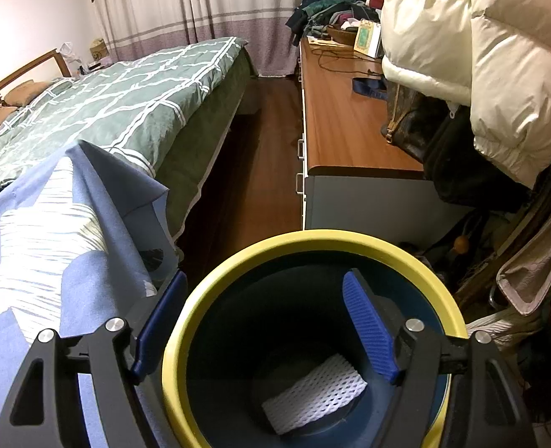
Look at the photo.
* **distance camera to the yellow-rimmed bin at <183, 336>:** 17.2 centimeters
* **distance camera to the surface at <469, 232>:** 37.9 centimeters
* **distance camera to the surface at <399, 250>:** 21.2 centimeters
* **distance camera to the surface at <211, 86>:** 103.5 centimeters
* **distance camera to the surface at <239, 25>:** 204.5 centimeters
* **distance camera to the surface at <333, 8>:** 134.0 centimeters
